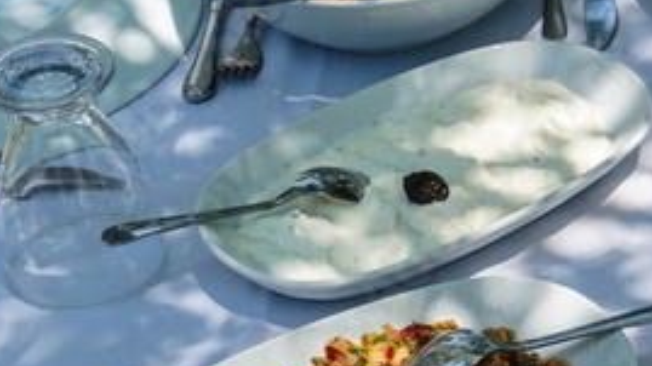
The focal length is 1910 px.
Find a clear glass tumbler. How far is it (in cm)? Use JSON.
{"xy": [66, 178], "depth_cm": 108.0}
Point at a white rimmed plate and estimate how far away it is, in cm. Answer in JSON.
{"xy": [294, 355], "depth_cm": 97.2}
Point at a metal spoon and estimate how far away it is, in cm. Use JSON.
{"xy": [478, 345], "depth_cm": 93.8}
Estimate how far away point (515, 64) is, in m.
1.114
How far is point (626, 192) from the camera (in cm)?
106.3
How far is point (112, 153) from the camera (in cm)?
107.5
